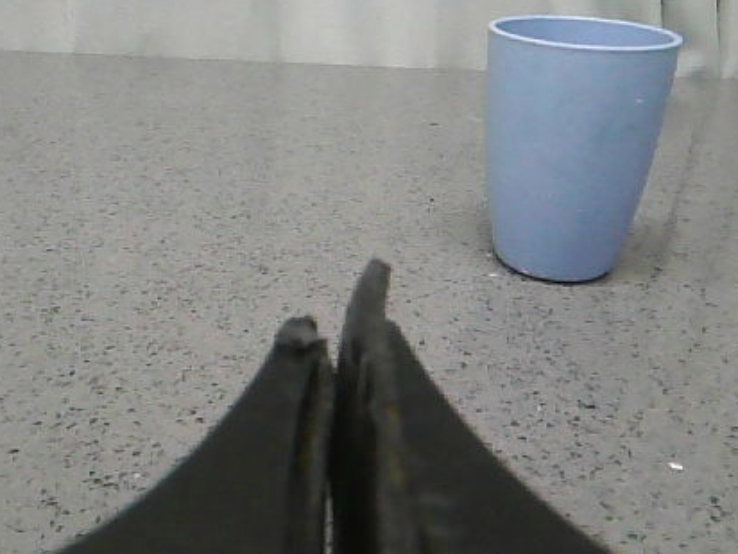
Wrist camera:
> Need depth of the counter at column 43, row 294 from the camera. Round it.
35 centimetres
> Need depth of the blue cup at column 575, row 146 from the camera. Round it.
35 centimetres
> Need depth of the spot at column 310, row 350 from the camera. Round it.
11 centimetres
> Need depth of the spot at column 278, row 526 from the camera. Round it.
7 centimetres
> Need depth of the spot at column 667, row 280 from the camera. Round it.
40 centimetres
> Need depth of the spot at column 215, row 237 from the camera. Round it.
42 centimetres
> Estimate the distance between the camera and the spot at column 626, row 302. Round it.
38 centimetres
> What's the distance to the spot at column 568, row 395 from the camera position? Round it.
31 centimetres
